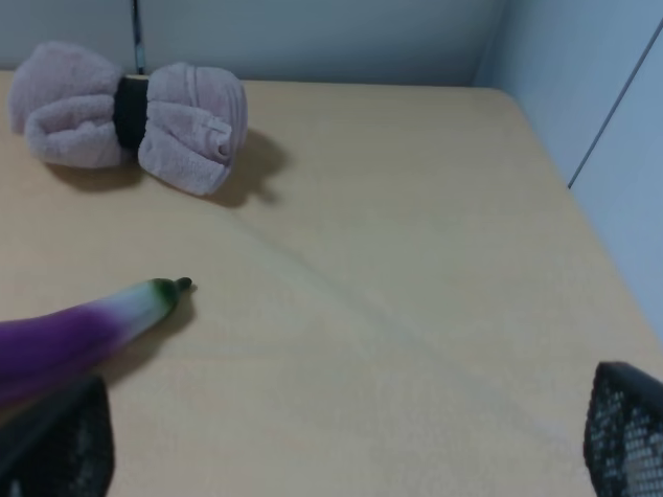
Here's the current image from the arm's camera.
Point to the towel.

(133, 113)

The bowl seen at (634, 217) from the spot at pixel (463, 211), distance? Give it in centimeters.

There isn't a bowl in this view.

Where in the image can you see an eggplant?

(86, 331)

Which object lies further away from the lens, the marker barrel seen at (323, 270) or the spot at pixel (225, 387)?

No marker barrel in view, so I can't say.

